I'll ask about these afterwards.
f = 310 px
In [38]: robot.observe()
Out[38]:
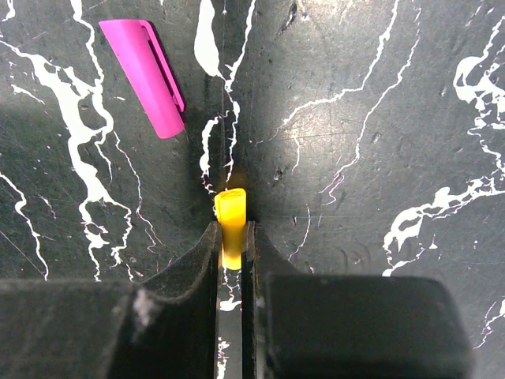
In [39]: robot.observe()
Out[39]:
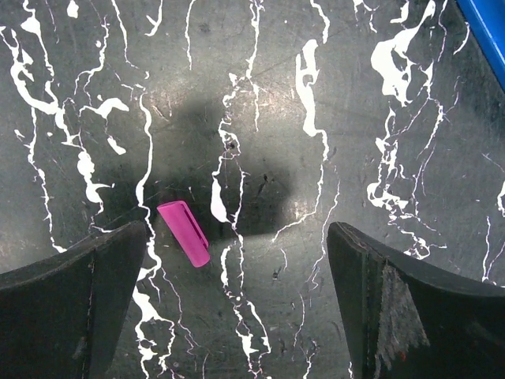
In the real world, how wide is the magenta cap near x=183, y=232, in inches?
0.6 inches
